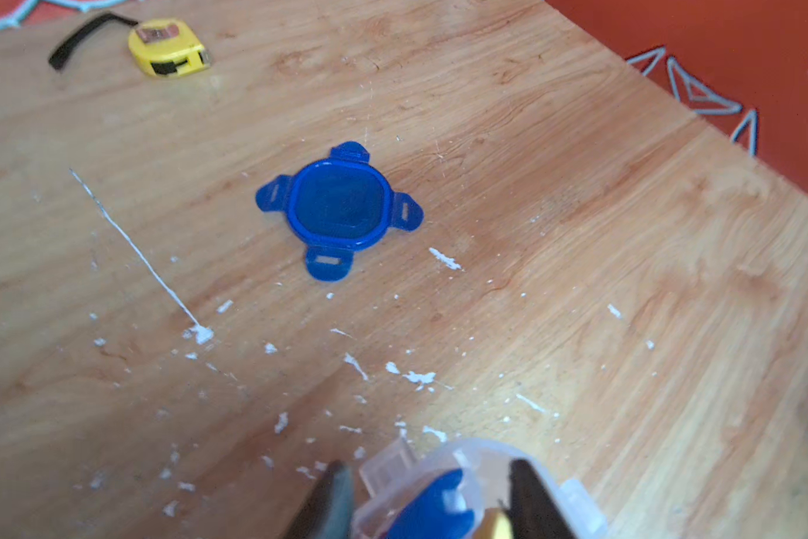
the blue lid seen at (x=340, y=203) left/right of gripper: Left
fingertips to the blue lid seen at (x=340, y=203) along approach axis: 0.237 meters
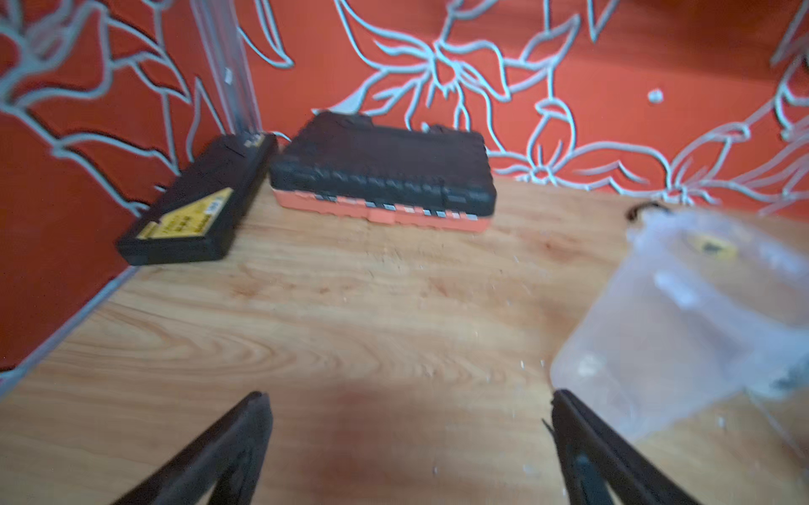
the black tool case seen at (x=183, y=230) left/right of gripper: Left
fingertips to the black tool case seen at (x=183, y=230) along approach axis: 0.188 meters
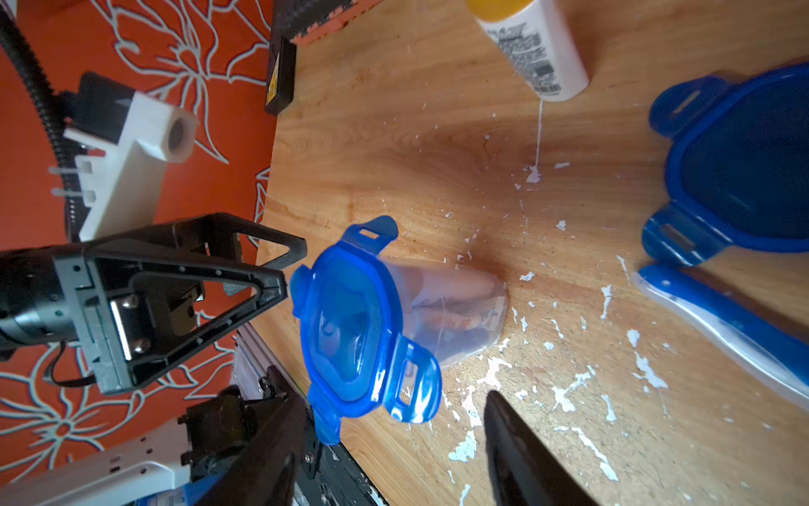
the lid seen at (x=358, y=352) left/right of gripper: Left
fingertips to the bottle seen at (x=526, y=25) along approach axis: 0.121 meters
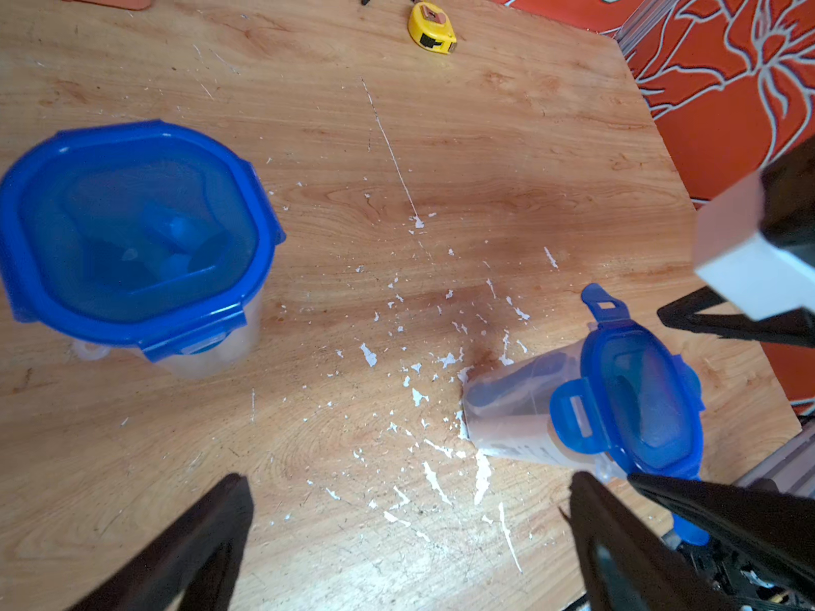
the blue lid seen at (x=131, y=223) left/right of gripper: Left
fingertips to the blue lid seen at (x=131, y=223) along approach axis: 0.059 meters
